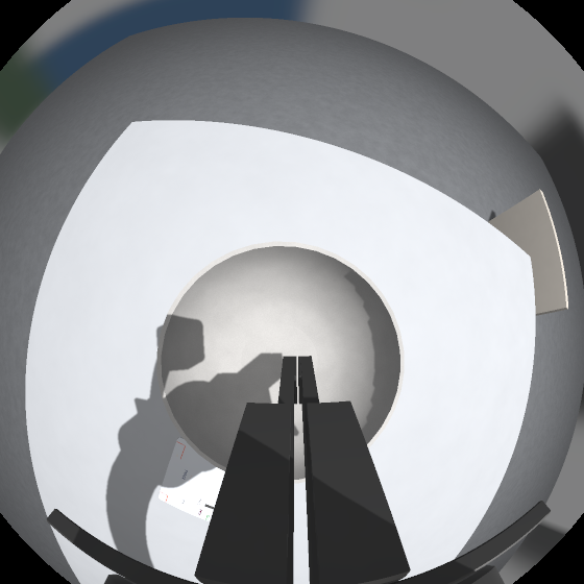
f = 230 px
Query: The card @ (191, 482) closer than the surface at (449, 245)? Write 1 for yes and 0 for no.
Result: 1
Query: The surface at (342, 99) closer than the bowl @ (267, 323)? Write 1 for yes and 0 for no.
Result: 0
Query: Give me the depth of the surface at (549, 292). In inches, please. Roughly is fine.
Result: approx. 22 in
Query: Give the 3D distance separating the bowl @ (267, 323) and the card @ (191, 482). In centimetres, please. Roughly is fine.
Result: approx. 16 cm
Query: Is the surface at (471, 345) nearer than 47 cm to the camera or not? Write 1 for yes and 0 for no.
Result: 1
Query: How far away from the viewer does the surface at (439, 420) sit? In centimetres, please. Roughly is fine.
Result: approx. 17 cm
